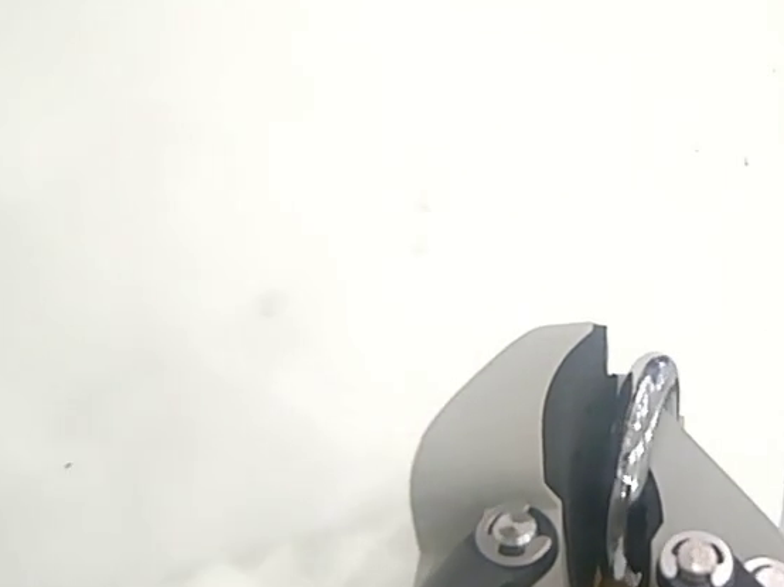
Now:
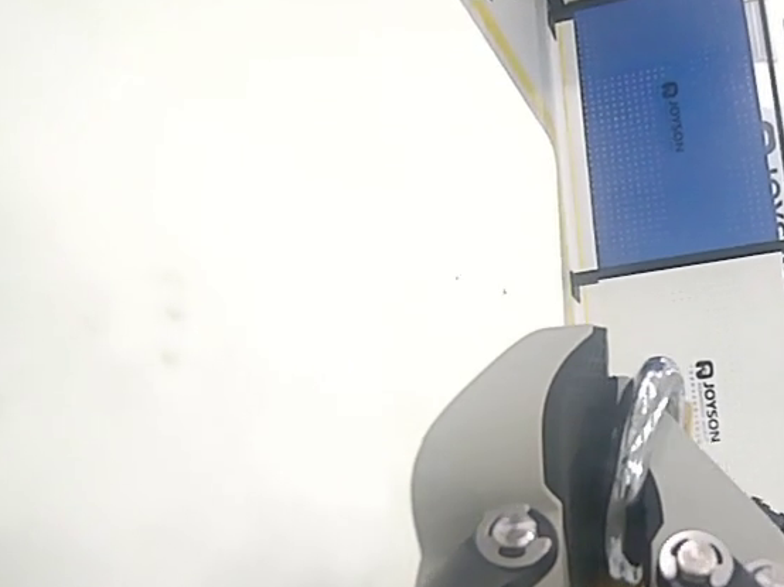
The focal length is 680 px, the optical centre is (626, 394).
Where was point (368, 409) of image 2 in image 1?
[599, 282]
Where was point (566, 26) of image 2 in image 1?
out of view
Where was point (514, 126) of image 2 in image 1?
out of view
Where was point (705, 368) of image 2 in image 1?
out of view
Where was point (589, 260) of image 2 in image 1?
out of view
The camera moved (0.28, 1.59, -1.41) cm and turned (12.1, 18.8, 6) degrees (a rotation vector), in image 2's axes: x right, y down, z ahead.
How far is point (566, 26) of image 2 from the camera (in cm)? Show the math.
In image 1: out of view, so can't triangulate
Depth by eye ~ 362.1 cm
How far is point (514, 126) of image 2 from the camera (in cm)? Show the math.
In image 1: out of view, so can't triangulate
Depth by eye ~ 67.0 cm
